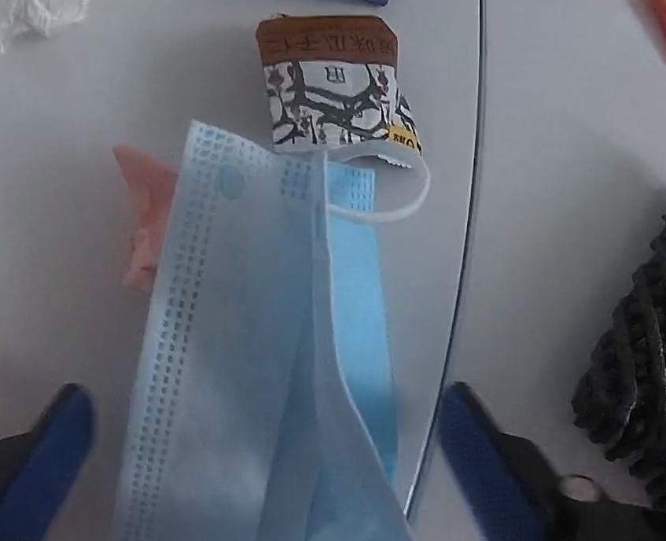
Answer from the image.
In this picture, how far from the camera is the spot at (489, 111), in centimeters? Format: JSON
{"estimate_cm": 15.7}
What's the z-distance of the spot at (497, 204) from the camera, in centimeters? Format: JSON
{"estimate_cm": 14.6}
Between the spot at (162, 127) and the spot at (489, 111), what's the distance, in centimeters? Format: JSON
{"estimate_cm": 11.0}
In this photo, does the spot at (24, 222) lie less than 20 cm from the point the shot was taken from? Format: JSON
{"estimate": true}
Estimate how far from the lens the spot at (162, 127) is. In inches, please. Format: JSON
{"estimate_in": 5.6}
